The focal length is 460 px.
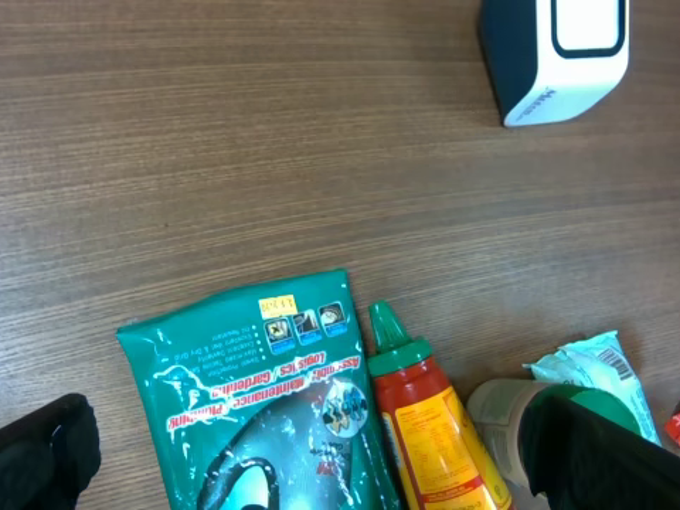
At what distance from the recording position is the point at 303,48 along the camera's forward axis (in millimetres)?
334

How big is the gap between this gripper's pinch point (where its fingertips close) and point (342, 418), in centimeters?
18.9

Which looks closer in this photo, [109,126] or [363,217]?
[109,126]

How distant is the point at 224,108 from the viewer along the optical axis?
1.002ft

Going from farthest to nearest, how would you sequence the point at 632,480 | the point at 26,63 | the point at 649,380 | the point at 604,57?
the point at 649,380
the point at 604,57
the point at 26,63
the point at 632,480

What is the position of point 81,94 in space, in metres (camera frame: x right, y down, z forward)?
(-0.161, -0.100, 0.276)

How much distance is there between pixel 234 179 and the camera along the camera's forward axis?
29.9 centimetres

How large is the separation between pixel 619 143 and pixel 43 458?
0.481 m

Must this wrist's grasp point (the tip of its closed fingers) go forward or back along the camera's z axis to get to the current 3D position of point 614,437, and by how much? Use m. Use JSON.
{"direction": "back", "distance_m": 0.020}

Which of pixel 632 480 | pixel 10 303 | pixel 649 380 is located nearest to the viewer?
pixel 632 480

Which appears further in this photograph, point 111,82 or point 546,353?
point 546,353

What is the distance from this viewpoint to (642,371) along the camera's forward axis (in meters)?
0.382

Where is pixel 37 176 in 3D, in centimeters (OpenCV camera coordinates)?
(-17.8, -4.6, 26.0)

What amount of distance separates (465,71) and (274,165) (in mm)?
185

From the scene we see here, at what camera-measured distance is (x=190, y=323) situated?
255 millimetres

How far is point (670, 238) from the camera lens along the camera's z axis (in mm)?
422

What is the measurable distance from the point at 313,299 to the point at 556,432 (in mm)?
201

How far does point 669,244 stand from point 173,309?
0.422 meters

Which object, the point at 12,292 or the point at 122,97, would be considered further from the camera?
the point at 122,97

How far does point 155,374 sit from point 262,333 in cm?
6.3

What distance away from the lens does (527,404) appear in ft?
0.889

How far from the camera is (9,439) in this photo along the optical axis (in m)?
0.068

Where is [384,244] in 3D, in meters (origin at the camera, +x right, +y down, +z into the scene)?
(0.031, -0.007, 0.326)

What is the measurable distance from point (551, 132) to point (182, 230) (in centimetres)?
31.4

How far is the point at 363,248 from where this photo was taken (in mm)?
320

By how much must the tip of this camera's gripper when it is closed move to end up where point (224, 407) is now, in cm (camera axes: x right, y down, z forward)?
(-5.9, 5.1, 15.7)

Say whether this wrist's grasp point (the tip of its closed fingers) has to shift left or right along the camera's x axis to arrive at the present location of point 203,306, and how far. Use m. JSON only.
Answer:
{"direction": "left", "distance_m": 0.073}
